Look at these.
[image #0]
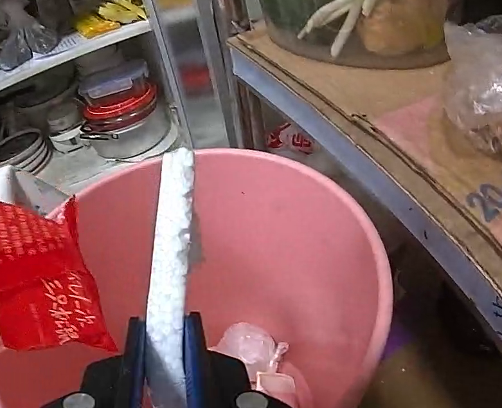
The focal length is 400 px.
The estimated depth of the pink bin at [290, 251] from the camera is 0.282 m.
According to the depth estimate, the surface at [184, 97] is 0.873 m from the camera.
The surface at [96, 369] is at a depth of 0.086 m.
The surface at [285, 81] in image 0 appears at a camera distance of 0.304 m.
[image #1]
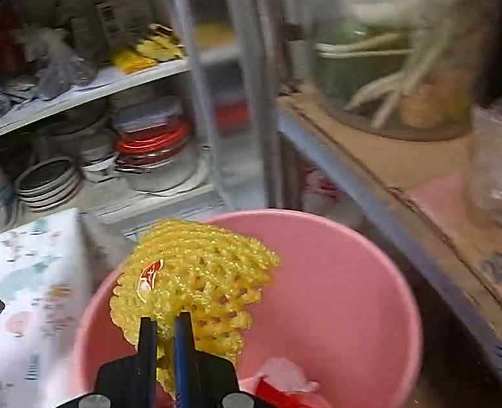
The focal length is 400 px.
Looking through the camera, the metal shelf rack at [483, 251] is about 0.226 m away.
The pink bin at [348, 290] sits 0.302 m from the camera.
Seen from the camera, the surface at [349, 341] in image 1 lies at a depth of 0.316 m.
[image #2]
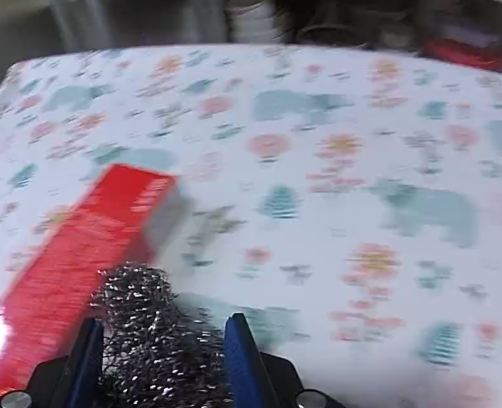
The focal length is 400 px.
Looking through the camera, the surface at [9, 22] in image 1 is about 0.926 m away.
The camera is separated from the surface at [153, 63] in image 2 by 0.316 m.
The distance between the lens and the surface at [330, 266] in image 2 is 0.182 m.
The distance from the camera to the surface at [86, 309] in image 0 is 0.143 m.
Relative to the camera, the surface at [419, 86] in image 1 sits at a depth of 0.301 m.
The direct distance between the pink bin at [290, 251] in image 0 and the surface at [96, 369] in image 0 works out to 0.207 m.
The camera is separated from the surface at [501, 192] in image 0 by 0.175 m.
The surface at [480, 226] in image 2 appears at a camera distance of 0.190 m.
